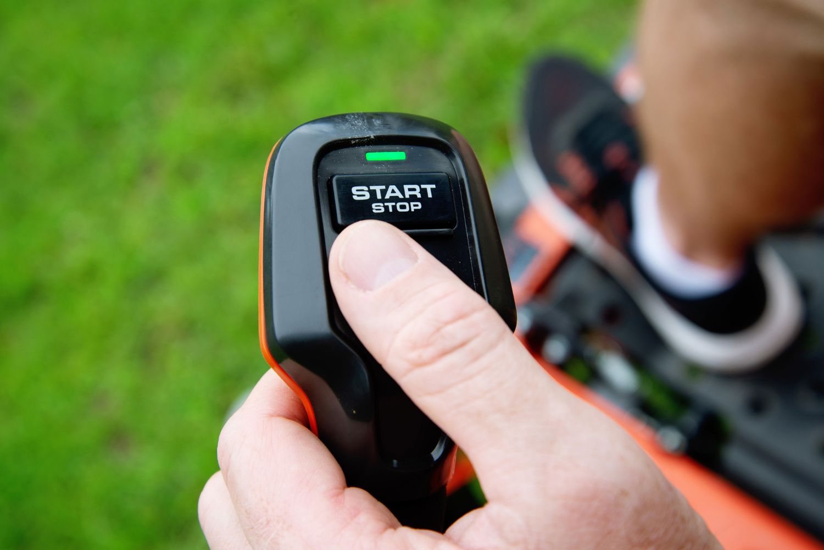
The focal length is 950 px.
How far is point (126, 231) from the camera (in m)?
0.912
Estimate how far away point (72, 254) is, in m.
0.910
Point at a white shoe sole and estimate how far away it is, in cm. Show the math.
Location: (656, 308)
Edge pixels: (515, 168), (782, 350)
Span in pixels = √((782 − 515)² + (350 − 168)²) = 323 px
Real span ≈ 23.1 cm
Depth = focal length × real span ÷ span in pixels = 950 × 23.1 ÷ 323 = 67.9 cm
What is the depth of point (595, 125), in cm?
77.8
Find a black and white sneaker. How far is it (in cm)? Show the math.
Location: (599, 223)
Edge pixels: (527, 84), (764, 361)
Span in pixels = √((764 − 527)² + (361 − 84)²) = 365 px
Real span ≈ 28.1 cm
Depth = focal length × real span ÷ span in pixels = 950 × 28.1 ÷ 365 = 73.1 cm
